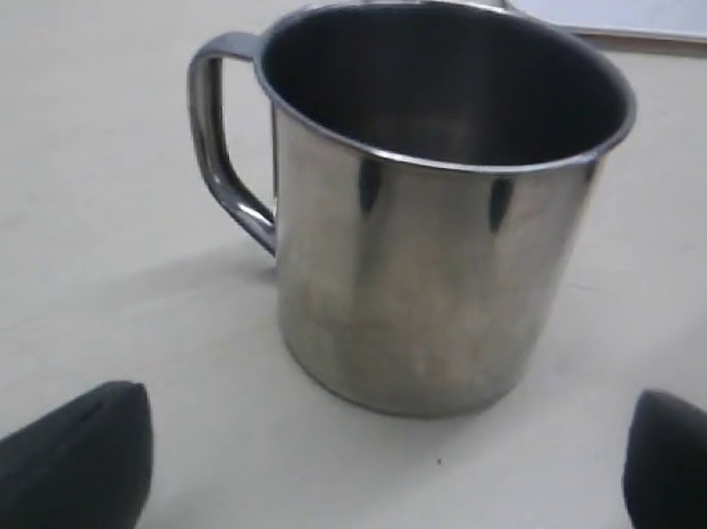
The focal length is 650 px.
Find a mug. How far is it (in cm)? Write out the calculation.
Pixel: (444, 131)
Endpoints: (190, 97), (564, 263)
Size in pixels = √((564 - 190)² + (263 - 97)²) = 409 px
Real size ≈ 11.0 cm
Distance = focal length × real size / size in pixels = 650 × 11.0 / 409 = 17.5 cm
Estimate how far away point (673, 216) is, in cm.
24.9
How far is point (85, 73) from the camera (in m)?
0.29
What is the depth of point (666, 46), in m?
0.36
